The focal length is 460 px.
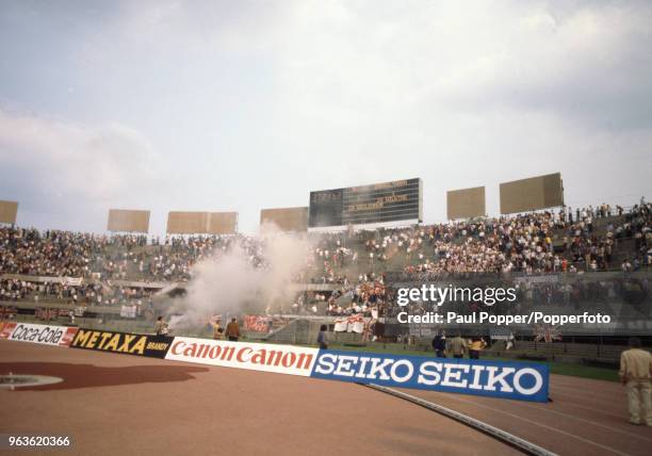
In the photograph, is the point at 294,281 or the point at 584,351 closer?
the point at 584,351

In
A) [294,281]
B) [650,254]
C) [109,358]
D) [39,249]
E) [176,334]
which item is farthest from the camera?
[39,249]

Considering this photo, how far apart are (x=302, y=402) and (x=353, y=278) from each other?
92.7ft

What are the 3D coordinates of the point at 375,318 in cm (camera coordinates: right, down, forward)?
(309, 562, 2841)

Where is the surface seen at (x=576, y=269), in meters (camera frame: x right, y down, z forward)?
(13.92, 2.28, 25.25)

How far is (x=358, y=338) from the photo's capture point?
28250 mm

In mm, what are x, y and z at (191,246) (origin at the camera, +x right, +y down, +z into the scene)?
(-15315, 2119, 51719)

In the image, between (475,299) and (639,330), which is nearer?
(639,330)

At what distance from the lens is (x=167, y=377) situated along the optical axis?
46.4 ft

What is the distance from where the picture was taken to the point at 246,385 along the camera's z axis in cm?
1347

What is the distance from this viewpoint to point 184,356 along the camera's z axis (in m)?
19.2

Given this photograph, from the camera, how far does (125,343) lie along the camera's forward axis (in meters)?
21.0

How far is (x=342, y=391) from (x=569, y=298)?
14.3 m

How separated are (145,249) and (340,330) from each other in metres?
32.5

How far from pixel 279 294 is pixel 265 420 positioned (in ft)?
106

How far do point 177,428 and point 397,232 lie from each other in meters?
37.3

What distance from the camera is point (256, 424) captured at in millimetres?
8578

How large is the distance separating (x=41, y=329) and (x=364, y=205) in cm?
3224

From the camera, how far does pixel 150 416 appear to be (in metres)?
8.79

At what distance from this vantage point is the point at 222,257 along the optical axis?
48.0 meters

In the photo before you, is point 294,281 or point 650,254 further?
point 294,281

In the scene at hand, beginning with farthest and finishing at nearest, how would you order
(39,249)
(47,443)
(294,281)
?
(39,249) → (294,281) → (47,443)

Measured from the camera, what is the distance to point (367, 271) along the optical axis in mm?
39250
